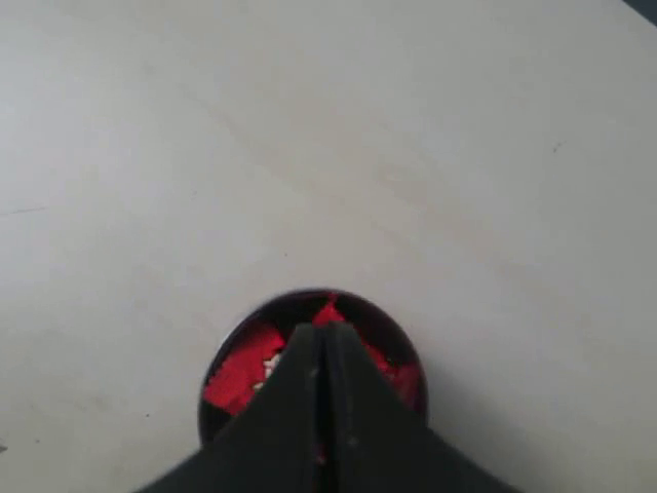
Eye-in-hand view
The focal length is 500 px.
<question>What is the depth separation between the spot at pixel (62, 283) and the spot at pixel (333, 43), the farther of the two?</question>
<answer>40 mm.</answer>
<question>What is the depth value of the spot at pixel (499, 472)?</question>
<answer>221 mm.</answer>
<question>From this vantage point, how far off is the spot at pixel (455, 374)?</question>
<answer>228 mm.</answer>
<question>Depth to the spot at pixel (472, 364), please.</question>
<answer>230 mm.</answer>
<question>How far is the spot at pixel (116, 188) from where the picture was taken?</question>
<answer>231 mm.</answer>
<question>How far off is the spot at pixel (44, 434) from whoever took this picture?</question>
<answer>206 mm.</answer>
